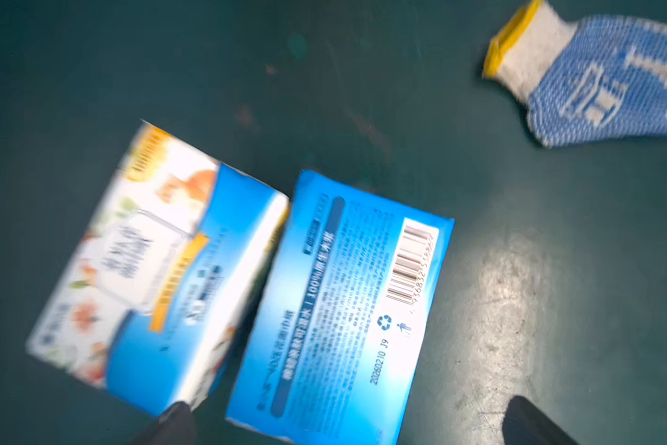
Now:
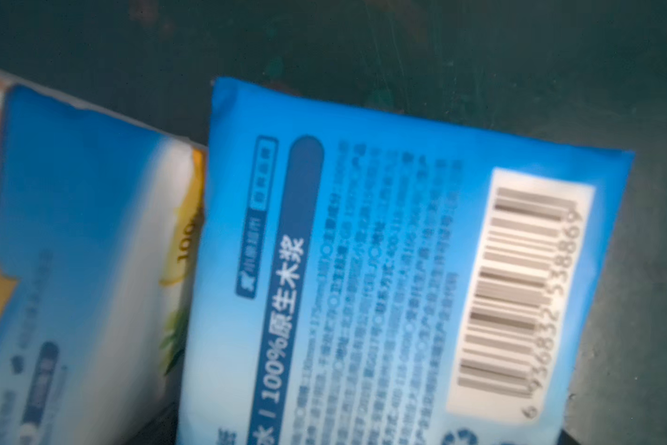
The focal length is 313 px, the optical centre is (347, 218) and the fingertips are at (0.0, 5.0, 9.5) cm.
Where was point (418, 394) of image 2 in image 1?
[370, 299]
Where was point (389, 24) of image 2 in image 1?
[373, 146]
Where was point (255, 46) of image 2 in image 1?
[302, 144]
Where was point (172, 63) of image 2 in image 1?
[256, 146]
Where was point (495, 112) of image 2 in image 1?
[423, 197]
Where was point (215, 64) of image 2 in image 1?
[279, 150]
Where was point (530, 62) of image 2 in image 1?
[441, 175]
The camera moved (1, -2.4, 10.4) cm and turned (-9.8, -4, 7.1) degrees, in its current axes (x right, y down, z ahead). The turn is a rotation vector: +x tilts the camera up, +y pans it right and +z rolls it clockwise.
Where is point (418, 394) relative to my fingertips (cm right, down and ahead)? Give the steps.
Match in image 1: (370, 299)
Lens distortion: small
With the camera's turn undone = (370, 299) rotated by (9.8, 4, -7.1) degrees = (398, 240)
Disparity in y = 240 − 394 = -154 px
Pixels from centre = 240 − 218 = 22 px
Depth = (focal length × move down − pixels from centre × move ahead) / disparity = (313 × (-2.4) − 22 × 10.4) / (-154) = (-751.2 − 228.8) / (-154) = -980 / (-154) = 6.4 cm
Right of the camera ≈ 1.4 cm
Down from the camera ≈ 3.3 cm
From the fingertips = (right, down, depth) − fingertips = (1.4, 3.3, 6.4) − (0.0, 5.0, 9.5) = (1.4, -1.7, -3.1) cm
If I closed now, would that point be between the fingertips? no
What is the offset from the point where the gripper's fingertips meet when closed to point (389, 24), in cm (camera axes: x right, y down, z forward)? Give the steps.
Match in image 1: (373, 146)
Lens distortion: small, but non-square pixels can throw off triangulation
Depth ≈ 12.7 cm
Right of the camera ≈ 1.7 cm
Down from the camera ≈ -7.4 cm
From the fingertips = (right, down, depth) − fingertips = (1.7, -7.4, 12.7) − (0.0, 5.0, 9.5) = (1.7, -12.4, 3.2) cm
If I closed now, would that point be between the fingertips? no
